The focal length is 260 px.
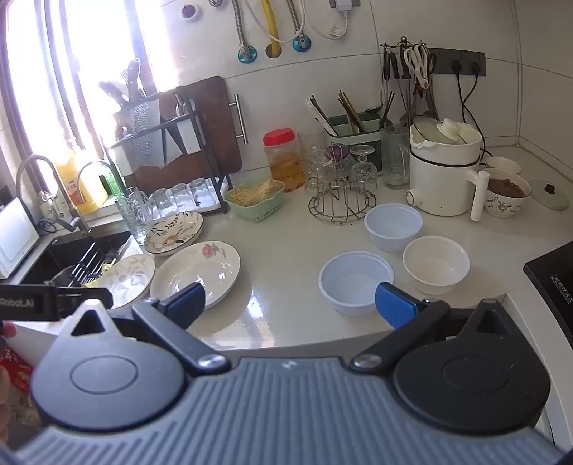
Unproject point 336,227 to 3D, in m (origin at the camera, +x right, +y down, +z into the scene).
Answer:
(0.101, 0.018, 0.579)

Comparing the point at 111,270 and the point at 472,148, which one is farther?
the point at 111,270

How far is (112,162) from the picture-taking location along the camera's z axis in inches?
24.13

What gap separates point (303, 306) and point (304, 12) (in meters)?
0.719

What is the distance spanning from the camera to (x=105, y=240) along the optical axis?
799 mm

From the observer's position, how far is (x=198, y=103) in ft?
2.211

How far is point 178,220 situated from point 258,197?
10.72 inches

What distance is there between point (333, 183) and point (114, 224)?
2.661 ft

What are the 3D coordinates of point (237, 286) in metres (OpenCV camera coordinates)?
(-0.101, 0.129, 0.488)

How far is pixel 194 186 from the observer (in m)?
0.741

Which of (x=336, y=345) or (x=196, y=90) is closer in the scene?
(x=336, y=345)

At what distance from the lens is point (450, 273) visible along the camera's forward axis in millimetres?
398

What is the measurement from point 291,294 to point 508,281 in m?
0.401

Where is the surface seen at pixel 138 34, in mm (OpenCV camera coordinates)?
(-476, -580, 573)

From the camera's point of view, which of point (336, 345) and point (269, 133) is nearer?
point (336, 345)

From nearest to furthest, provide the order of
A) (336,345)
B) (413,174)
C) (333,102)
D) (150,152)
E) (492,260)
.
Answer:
(336,345) → (492,260) → (413,174) → (150,152) → (333,102)

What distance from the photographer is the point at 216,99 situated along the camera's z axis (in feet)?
2.213

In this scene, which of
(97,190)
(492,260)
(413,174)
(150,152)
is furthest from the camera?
(97,190)

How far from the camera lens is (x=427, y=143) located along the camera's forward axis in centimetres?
45.5

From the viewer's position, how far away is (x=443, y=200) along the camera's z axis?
505 mm

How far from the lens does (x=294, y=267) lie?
1.646 ft

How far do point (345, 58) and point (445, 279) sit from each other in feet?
2.055

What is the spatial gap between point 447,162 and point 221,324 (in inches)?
20.56
